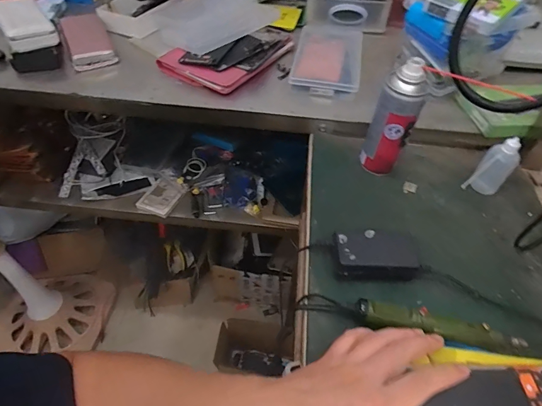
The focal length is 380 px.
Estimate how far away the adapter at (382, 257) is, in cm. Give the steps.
Opposite edges: (333, 254), (418, 255)
Actual span across the view ≈ 9.3 cm
Apparent span = sqrt((418 - 333)^2 + (255 - 254)^2) = 85 px
Distance = focal length * actual span / apparent span = 380 * 9.3 / 85 = 41.6 cm
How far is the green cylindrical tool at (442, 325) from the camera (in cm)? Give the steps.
Opposite edges: (358, 309), (528, 345)
Actual span across the view ≈ 16.7 cm
Apparent span = sqrt((528 - 358)^2 + (345 - 309)^2) = 174 px
Distance = focal length * actual span / apparent span = 380 * 16.7 / 174 = 36.5 cm
